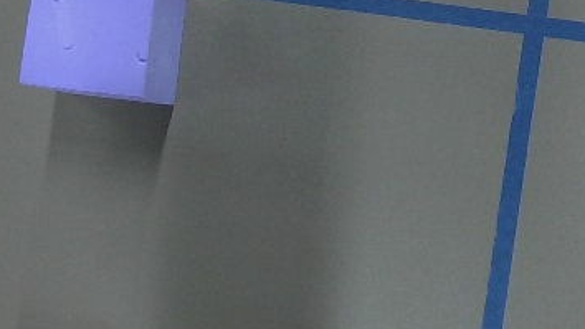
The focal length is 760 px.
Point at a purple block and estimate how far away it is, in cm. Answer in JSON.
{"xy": [103, 37], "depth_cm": 35.8}
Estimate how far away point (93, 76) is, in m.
0.36
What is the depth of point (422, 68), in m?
0.40
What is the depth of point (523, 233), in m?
0.39
